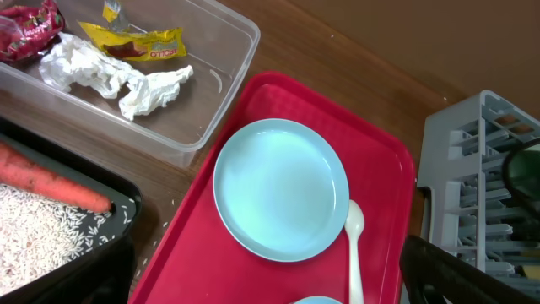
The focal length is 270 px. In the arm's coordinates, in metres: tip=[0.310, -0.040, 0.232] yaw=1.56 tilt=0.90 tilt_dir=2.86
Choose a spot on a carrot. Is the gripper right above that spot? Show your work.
Carrot: at (23, 174)
Where the gripper would land: (199, 261)
Gap right in the image ≈ -0.176 m
Gap up in the image ≈ 0.073 m
Image right, in the arm's axes = (cos(yaw), sin(yaw)) = (cos(1.56), sin(1.56)) = (0.011, 1.000)
Image up, in the arm's axes = (-sin(yaw), cos(yaw)) = (-1.000, 0.011)
Move = gap right * image right + gap up * image up = -0.176 * (0.011, 1.000) + 0.073 * (-1.000, 0.011) = (-0.075, -0.175) m
New position = tip + move = (0.310, -0.040) + (-0.075, -0.175) = (0.235, -0.215) m
Length of the move = sqrt((-0.075)^2 + (-0.175)^2) = 0.190 m
Lined up (within 0.02 m)? 0.190 >= 0.02, so no
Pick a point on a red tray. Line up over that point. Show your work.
Red tray: at (203, 270)
Where the gripper would land: (199, 261)
Gap right in the image ≈ 0.006 m
Gap up in the image ≈ -0.009 m
Image right, in the arm's axes = (cos(yaw), sin(yaw)) = (cos(1.56), sin(1.56)) = (0.011, 1.000)
Image up, in the arm's axes = (-sin(yaw), cos(yaw)) = (-1.000, 0.011)
Move = gap right * image right + gap up * image up = 0.006 * (0.011, 1.000) + (-0.009) * (-1.000, 0.011) = (0.009, 0.006) m
New position = tip + move = (0.310, -0.040) + (0.009, 0.006) = (0.319, -0.034) m
Length of the move = sqrt(0.009^2 + 0.006^2) = 0.011 m
Lined up to begin with (within 0.02 m)? 0.011 < 0.02, so yes
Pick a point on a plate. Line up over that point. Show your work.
Plate: at (282, 186)
Where the gripper would land: (199, 261)
Gap right in the image ≈ 0.099 m
Gap up in the image ≈ 0.097 m
Image right, in the arm's axes = (cos(yaw), sin(yaw)) = (cos(1.56), sin(1.56)) = (0.011, 1.000)
Image up, in the arm's axes = (-sin(yaw), cos(yaw)) = (-1.000, 0.011)
Move = gap right * image right + gap up * image up = 0.099 * (0.011, 1.000) + 0.097 * (-1.000, 0.011) = (-0.096, 0.100) m
New position = tip + move = (0.310, -0.040) + (-0.096, 0.100) = (0.214, 0.060) m
Length of the move = sqrt((-0.096)^2 + 0.100^2) = 0.139 m
Lined up to begin with (within 0.02 m)? 0.139 >= 0.02, so no
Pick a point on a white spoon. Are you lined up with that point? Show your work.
White spoon: at (355, 223)
Where the gripper would land: (199, 261)
Gap right in the image ≈ 0.203 m
Gap up in the image ≈ 0.052 m
Image right, in the arm's axes = (cos(yaw), sin(yaw)) = (cos(1.56), sin(1.56)) = (0.011, 1.000)
Image up, in the arm's axes = (-sin(yaw), cos(yaw)) = (-1.000, 0.011)
Move = gap right * image right + gap up * image up = 0.203 * (0.011, 1.000) + 0.052 * (-1.000, 0.011) = (-0.050, 0.204) m
New position = tip + move = (0.310, -0.040) + (-0.050, 0.204) = (0.260, 0.164) m
Length of the move = sqrt((-0.050)^2 + 0.204^2) = 0.210 m
Lined up (within 0.02 m)? 0.210 >= 0.02, so no
